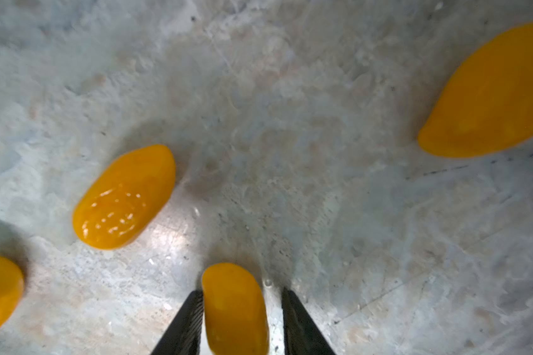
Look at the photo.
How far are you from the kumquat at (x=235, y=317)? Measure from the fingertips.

Distance is 2 cm.

